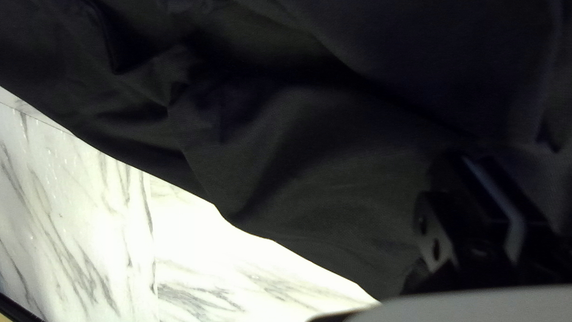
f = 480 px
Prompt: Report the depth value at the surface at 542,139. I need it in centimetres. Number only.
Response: 17.9

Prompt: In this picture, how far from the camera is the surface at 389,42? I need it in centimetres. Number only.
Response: 18.8

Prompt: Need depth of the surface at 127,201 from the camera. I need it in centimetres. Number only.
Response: 36.1

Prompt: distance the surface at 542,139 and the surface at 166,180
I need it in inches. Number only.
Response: 8.4

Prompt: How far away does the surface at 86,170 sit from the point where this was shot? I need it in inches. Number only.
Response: 14.5

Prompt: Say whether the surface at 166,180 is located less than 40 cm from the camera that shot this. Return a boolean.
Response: true

